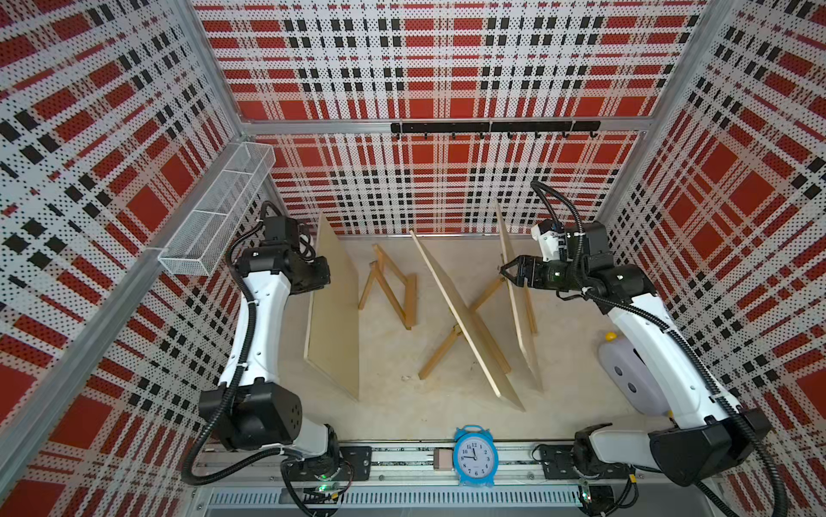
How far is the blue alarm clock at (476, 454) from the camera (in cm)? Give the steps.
Edges: (454, 454), (497, 454)
Actual size ≈ 10.1 cm
Size in the image = 497 - 454 = 43 px
Focal length ≈ 320 px
Depth = focal length * actual size / size in the image = 320 * 10.1 / 43 = 75.2 cm
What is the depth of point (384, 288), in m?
0.868
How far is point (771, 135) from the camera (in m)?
0.618
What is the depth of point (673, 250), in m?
0.865
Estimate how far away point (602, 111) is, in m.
0.901
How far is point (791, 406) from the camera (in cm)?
58.9
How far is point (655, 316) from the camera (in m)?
0.450
